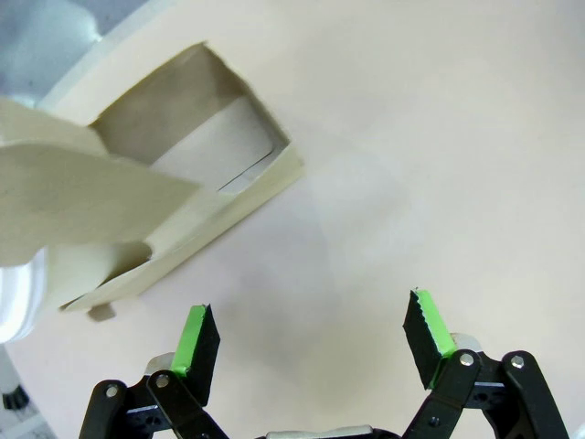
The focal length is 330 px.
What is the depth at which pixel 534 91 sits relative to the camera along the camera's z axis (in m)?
0.222

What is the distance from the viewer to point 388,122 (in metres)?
0.238

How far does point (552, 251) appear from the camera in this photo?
0.217 metres

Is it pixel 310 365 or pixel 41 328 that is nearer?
pixel 310 365

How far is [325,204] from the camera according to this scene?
242 mm

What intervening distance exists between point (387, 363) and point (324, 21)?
0.283 metres

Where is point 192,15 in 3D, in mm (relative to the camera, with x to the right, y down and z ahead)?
(-95, -199, 262)

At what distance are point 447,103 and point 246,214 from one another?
0.180m

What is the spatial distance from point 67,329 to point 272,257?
0.744 ft

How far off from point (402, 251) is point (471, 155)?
9.4cm

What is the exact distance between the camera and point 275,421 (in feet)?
0.784

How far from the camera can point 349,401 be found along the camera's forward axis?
23.3 centimetres

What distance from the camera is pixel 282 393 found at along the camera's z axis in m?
0.239

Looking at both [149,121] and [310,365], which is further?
[310,365]

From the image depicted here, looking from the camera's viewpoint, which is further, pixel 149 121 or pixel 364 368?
pixel 364 368

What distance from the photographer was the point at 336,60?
245mm

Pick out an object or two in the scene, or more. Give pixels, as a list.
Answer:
- carrier (138,183)

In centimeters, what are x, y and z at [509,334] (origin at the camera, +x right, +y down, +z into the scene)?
(17.7, 8.9, 21.9)
